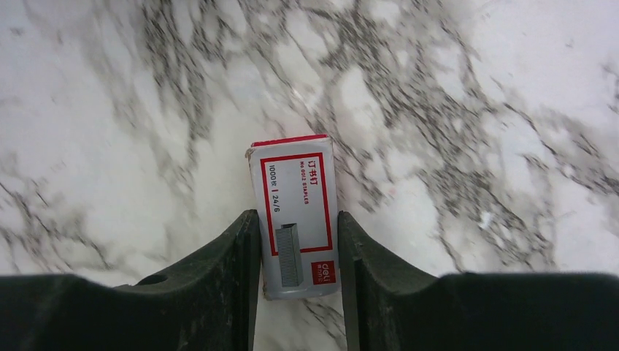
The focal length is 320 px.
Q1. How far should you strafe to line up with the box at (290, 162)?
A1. left: 0.4 cm

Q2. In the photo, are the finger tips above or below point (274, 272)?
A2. above

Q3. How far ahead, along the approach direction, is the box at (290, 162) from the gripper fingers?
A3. 1.1 cm

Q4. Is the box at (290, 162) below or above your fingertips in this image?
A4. above

